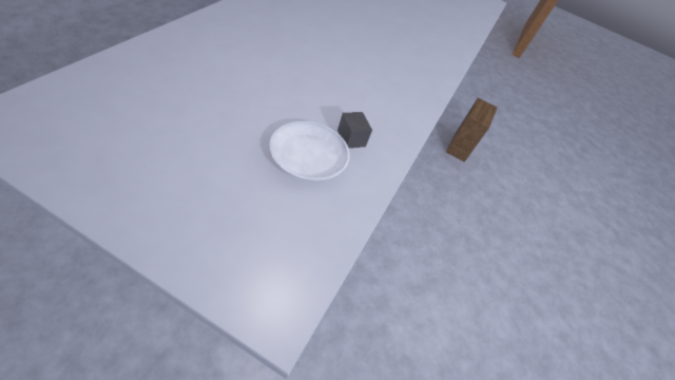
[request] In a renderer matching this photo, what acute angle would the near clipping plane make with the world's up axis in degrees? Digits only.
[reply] 49
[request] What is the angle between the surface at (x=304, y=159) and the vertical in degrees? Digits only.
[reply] 90
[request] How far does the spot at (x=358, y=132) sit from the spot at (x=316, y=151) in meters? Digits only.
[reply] 0.104
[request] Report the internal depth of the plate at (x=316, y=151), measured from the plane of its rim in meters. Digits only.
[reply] 0.019
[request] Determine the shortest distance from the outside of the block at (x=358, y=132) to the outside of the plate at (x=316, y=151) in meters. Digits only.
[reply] 0.008
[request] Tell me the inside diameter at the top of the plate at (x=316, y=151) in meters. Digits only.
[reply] 0.170
